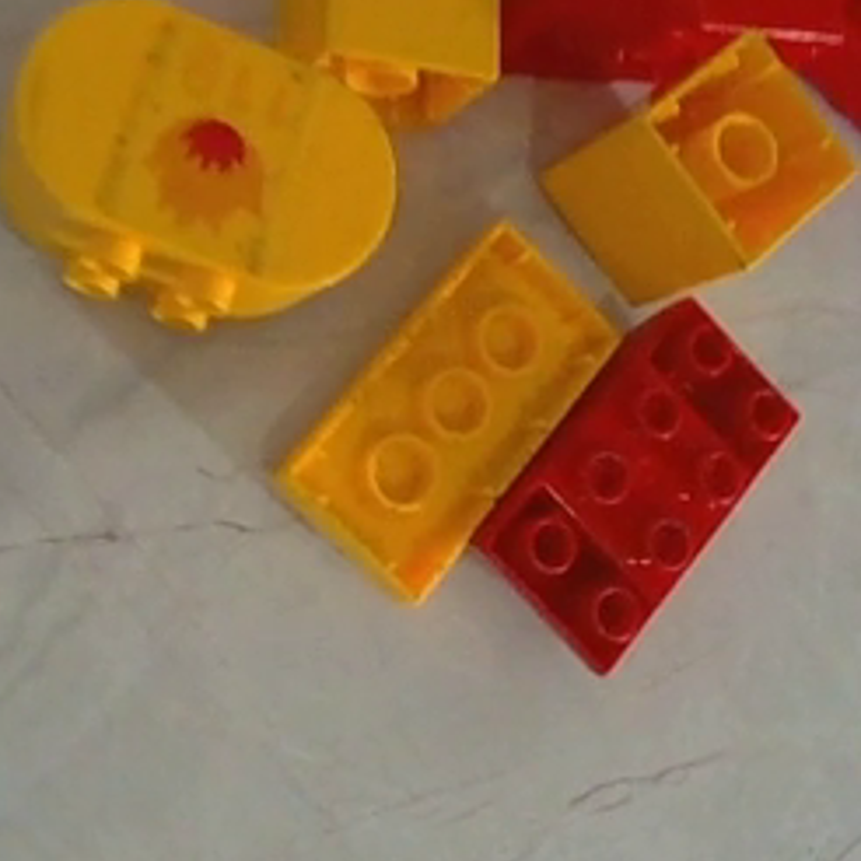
Should a planner that only sees the left half of the picture be able to grasp the red lego seen at (677, 425)?
1. no
2. yes
Answer: 1
Would taping a card over the right half of the image leave the red lego seen at (677, 425) mostly uncovered?
1. yes
2. no
Answer: 2
